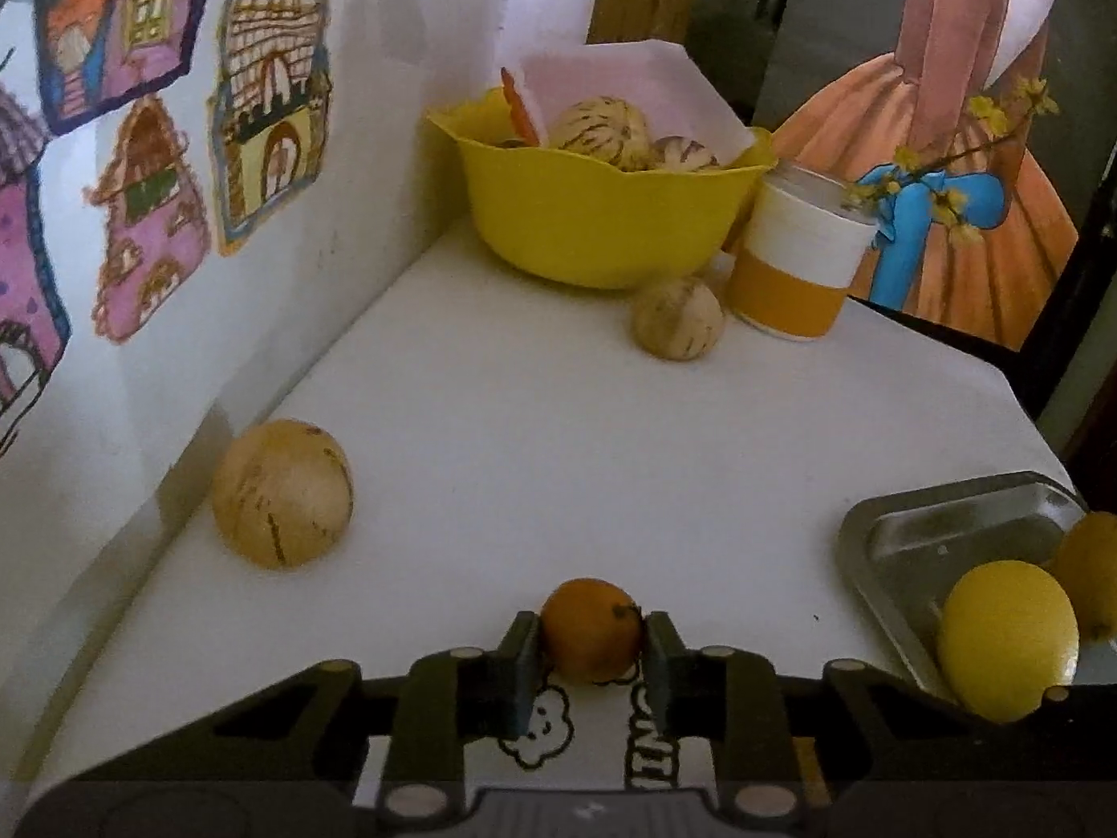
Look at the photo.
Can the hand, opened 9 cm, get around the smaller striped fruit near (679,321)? yes
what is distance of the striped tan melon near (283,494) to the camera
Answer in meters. I'd say 0.152 m.
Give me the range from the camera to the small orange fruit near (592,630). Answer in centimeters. Depth: 14.3 cm.
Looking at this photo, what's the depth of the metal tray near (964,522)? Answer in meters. About 0.249 m from the camera.
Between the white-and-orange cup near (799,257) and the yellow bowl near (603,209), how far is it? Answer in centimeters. Roughly 12.8 cm in a straight line.
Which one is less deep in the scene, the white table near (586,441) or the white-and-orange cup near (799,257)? The white table, I think.
